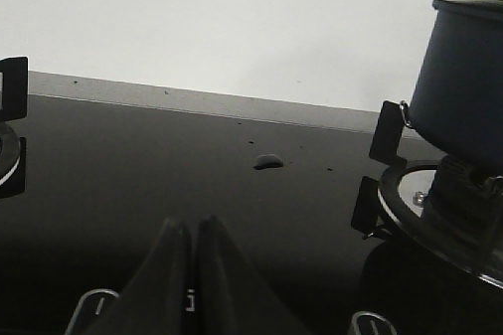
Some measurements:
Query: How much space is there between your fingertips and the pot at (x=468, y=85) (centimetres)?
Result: about 23.3 centimeters
